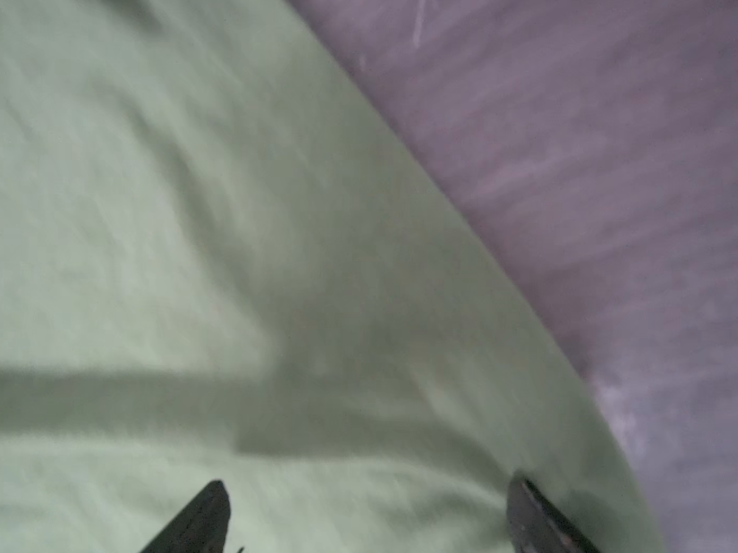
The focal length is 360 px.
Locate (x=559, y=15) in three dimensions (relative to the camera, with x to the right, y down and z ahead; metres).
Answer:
(0.040, -0.051, 0.075)

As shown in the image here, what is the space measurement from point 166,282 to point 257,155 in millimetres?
43

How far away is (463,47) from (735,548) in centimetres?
13.0

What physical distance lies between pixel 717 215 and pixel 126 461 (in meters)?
0.174

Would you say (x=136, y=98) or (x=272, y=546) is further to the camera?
(x=272, y=546)

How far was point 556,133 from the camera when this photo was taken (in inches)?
3.11

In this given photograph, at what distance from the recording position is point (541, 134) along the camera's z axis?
80 millimetres

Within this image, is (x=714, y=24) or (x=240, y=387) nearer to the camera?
(x=714, y=24)

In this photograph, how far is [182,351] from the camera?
0.110 meters

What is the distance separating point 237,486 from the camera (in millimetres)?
117

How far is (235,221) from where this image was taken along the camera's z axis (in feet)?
0.326

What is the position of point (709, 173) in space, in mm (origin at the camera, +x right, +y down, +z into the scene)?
(70, -20, 72)

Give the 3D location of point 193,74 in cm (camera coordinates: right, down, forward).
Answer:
(-4.5, -4.8, 9.4)

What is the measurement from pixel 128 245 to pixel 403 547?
118 millimetres

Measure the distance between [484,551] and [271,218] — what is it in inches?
4.24

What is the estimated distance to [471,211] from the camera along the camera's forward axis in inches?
3.43

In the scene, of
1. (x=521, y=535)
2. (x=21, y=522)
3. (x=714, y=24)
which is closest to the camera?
(x=714, y=24)

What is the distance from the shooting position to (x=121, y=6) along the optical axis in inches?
3.68

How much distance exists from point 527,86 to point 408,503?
0.357 ft

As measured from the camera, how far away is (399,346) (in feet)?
0.322

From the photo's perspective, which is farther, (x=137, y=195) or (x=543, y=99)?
(x=137, y=195)

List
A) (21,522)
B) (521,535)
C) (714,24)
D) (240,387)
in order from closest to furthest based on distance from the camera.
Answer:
(714,24)
(521,535)
(240,387)
(21,522)

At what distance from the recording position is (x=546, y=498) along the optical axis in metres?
0.082
